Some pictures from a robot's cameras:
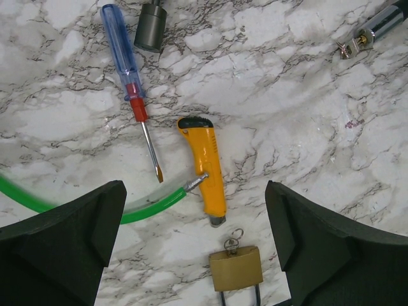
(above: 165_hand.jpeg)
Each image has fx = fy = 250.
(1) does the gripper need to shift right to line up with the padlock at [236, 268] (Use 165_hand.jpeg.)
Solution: yes
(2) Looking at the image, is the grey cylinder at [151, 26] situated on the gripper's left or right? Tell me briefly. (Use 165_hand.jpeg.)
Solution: Relative to the end effector, the grey cylinder at [151, 26] falls on the left.
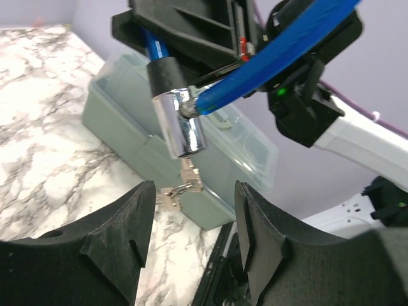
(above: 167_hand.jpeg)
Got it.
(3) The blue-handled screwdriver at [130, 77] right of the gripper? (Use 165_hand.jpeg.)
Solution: no
